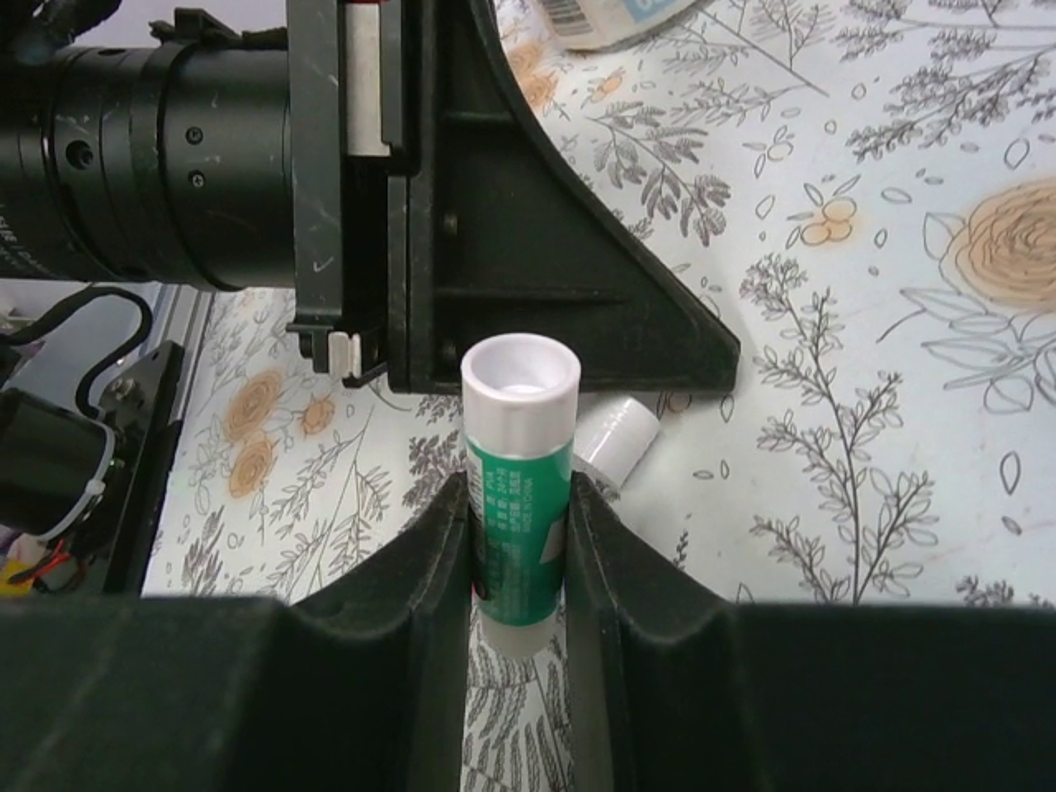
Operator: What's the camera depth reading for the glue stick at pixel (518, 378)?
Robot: Roughly 10.6 cm.
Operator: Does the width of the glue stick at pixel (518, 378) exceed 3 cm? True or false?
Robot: False.
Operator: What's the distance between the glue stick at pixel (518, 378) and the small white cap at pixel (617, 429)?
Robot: Roughly 6.7 cm.
